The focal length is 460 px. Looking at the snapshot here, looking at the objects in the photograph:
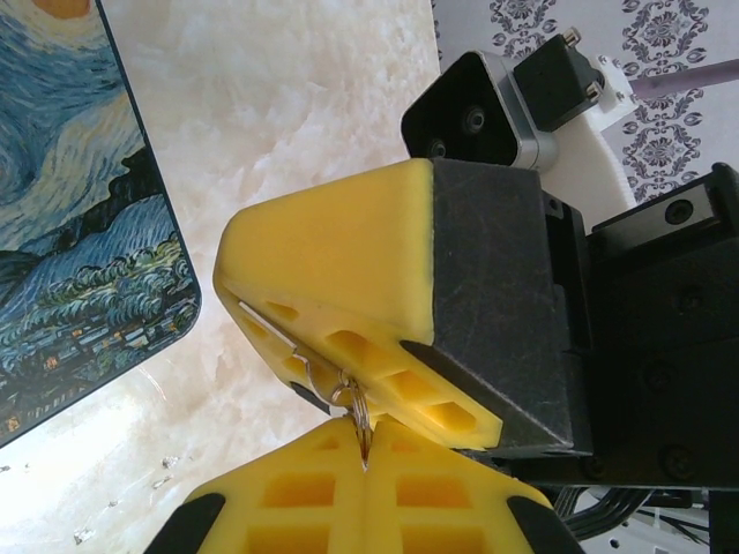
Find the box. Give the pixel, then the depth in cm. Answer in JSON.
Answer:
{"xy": [81, 231], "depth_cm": 13.1}

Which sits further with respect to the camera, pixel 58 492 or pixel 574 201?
pixel 58 492

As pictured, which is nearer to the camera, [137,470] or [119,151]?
[119,151]

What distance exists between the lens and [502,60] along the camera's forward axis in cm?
14.0

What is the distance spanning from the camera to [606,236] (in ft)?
0.368

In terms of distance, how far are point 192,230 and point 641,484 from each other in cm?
22.7

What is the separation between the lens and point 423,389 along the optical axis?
0.271 feet

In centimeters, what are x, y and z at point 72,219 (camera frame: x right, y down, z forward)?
(-8.3, -1.7, 12.9)

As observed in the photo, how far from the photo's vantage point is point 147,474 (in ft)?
0.748

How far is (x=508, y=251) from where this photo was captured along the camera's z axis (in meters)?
0.083

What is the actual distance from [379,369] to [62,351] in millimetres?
100

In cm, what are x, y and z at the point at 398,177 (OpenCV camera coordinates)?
(0.6, -1.8, 7.9)

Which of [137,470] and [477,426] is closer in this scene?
[477,426]

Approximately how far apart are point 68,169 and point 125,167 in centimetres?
1.6

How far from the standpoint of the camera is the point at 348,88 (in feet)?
1.174

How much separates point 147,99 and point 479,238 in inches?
8.16

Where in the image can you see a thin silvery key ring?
(356,405)

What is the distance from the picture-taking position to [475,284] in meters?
0.076

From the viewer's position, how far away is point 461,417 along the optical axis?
0.283 ft
